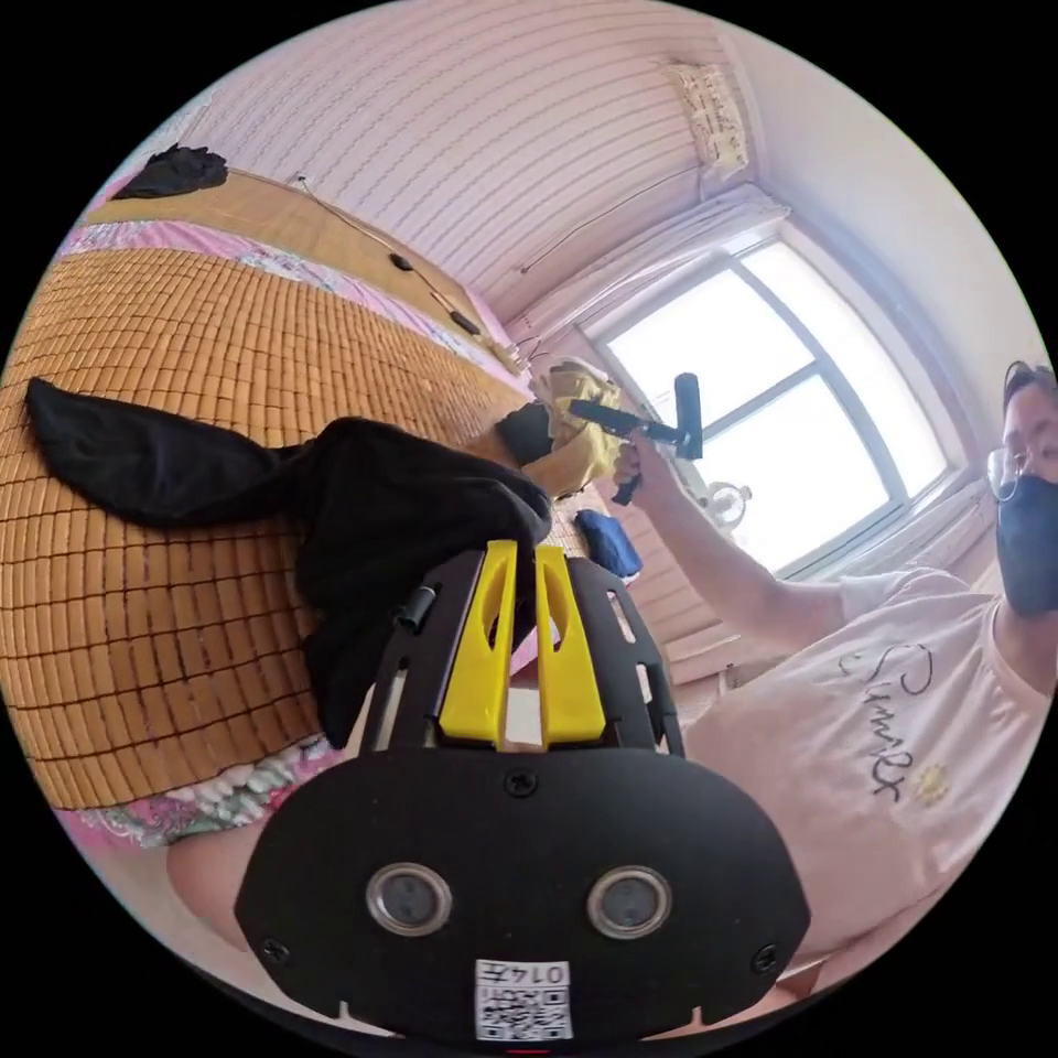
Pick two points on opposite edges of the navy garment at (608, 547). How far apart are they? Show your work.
Real span ≈ 23.4 cm
Edges: (587, 509), (625, 576)
Span in the image = √((625 − 587)² + (576 − 509)²) = 77 px
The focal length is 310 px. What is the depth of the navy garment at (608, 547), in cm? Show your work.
Depth = focal length × real span ÷ span in the image = 310 × 23.4 ÷ 77 = 94.2 cm
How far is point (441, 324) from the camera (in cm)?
89.3
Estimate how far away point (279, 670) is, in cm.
20.1
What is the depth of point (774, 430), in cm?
146.8
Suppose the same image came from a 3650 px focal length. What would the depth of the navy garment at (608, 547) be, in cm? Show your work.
Depth = focal length × real span ÷ span in the image = 3650 × 23.4 ÷ 77 = 1109.2 cm
